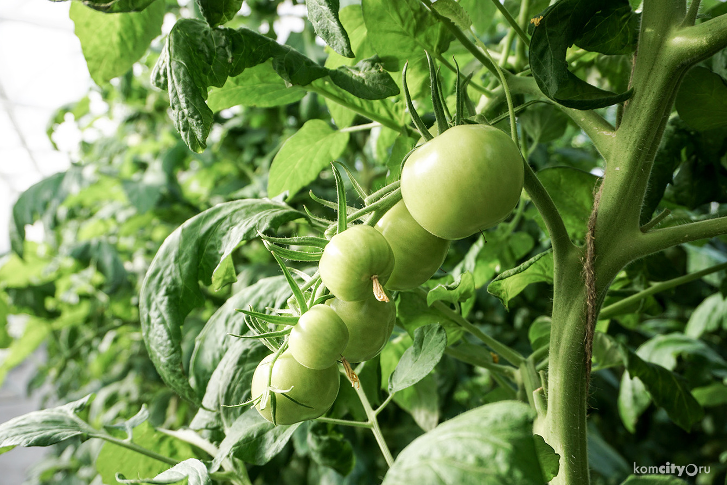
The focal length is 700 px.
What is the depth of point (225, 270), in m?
0.523
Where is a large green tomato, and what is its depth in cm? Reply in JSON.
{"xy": [462, 181], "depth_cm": 34.9}
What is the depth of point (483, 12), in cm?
64.9
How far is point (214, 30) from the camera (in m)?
0.457
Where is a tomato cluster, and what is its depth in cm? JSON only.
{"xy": [389, 262], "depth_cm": 37.4}
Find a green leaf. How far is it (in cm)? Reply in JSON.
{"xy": [192, 269], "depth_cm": 51.7}
